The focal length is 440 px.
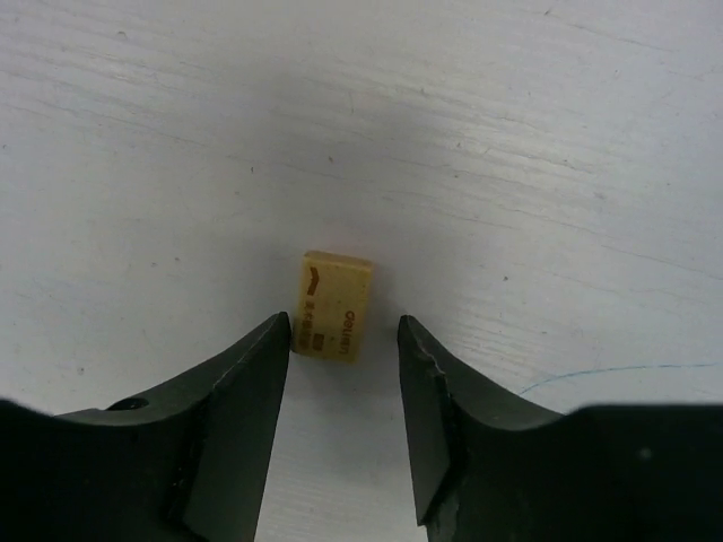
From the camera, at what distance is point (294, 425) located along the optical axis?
163mm

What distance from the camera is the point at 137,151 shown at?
0.459 ft

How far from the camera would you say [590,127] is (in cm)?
13.1

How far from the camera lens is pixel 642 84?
0.417 ft

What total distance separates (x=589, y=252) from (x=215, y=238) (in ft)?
0.398

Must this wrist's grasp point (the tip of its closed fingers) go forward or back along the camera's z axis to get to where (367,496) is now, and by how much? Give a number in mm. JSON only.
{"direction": "forward", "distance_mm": 20}

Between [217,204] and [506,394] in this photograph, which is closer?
[506,394]

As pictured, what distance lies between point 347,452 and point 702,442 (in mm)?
145

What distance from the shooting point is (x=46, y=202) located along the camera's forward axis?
14.6cm

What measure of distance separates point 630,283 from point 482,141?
0.067m

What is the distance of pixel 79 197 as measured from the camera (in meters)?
0.145

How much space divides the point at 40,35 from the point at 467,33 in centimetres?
12.8

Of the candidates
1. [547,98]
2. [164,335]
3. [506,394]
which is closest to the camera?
[506,394]

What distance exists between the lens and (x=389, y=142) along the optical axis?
13.5 cm

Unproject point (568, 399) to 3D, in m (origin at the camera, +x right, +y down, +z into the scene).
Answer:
(0.073, 0.043, 0.154)

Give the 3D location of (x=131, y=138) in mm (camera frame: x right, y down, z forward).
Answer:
(-73, -44, 139)

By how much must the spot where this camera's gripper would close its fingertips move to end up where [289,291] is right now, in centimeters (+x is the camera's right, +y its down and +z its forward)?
(-1.8, -1.2, 0.0)

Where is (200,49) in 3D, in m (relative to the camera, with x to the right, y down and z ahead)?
(-0.048, -0.068, 0.131)

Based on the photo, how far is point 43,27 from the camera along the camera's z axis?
0.432 feet

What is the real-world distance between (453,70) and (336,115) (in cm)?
3.7

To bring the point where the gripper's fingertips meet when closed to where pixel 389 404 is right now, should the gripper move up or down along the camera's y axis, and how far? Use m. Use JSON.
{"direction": "down", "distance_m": 0.029}

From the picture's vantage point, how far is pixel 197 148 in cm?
13.9

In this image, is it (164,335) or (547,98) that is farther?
(164,335)

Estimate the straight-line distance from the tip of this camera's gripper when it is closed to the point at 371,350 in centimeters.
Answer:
1.3

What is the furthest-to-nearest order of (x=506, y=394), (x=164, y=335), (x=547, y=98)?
(x=164, y=335)
(x=547, y=98)
(x=506, y=394)

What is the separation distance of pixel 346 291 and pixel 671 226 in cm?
10.4

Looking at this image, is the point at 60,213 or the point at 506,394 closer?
the point at 506,394
